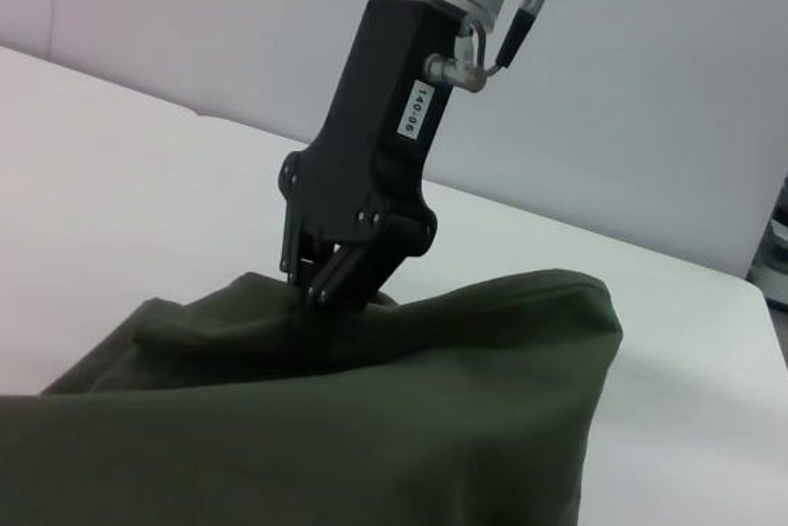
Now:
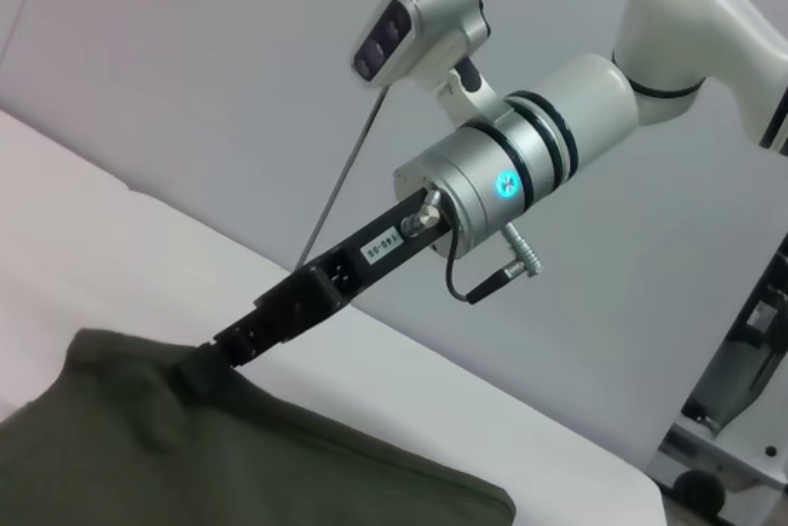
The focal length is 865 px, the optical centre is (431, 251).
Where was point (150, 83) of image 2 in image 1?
[191, 8]
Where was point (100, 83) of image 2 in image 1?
[146, 20]
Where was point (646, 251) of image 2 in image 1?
[706, 60]
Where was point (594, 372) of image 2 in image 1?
[676, 193]
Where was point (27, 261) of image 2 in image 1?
[118, 192]
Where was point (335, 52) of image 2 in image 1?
out of view
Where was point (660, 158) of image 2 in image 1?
out of view
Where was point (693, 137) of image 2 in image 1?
out of view
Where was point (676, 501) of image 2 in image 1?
out of view
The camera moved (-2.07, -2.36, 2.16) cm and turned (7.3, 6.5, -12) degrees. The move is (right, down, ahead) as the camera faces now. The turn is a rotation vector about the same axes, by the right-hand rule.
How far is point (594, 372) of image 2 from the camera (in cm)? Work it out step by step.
In image 1: (676, 193)
Lens distortion: small
Without the rotation = (676, 193) rotated by (-7.3, -6.5, 12) degrees = (569, 344)
Disparity in y = 344 - 372 = -28 px
Pixels from centre = 344 - 251 = 93 px
Depth = (focal length × move down - pixels from centre × move ahead) / disparity = (865 × (-2.36) - 93 × 2.16) / (-28) = (-2041.4 - 200.88) / (-28) = -2242.28 / (-28) = 80.1 cm
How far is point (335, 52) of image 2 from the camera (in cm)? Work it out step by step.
In image 1: out of view, so can't triangulate
Estimated depth ≈ 80.7 cm
